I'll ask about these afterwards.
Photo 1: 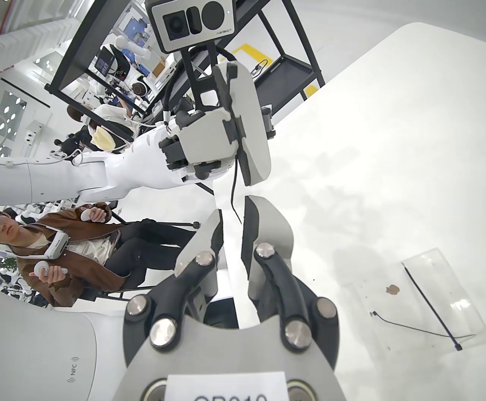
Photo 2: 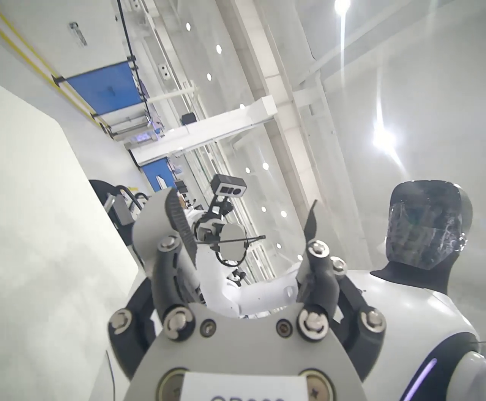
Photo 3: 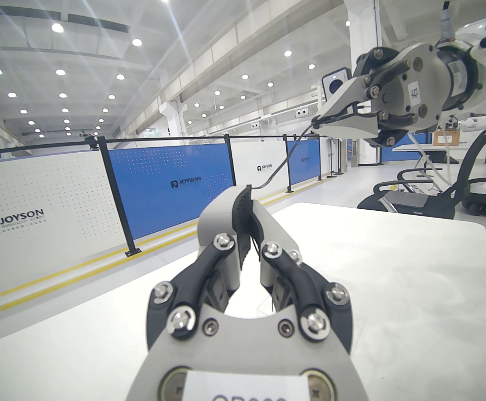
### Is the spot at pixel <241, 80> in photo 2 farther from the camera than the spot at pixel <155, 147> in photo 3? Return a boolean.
True

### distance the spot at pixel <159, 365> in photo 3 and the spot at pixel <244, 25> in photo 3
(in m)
5.357 metres.

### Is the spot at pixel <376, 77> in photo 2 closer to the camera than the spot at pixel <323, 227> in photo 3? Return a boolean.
False

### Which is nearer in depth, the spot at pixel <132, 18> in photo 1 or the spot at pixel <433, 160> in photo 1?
The spot at pixel <433, 160> in photo 1.

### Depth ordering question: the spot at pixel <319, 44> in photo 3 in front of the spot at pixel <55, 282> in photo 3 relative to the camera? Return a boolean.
False

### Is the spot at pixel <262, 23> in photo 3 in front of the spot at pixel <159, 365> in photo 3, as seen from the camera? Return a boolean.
False

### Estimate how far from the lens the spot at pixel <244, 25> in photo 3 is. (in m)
3.757 metres.

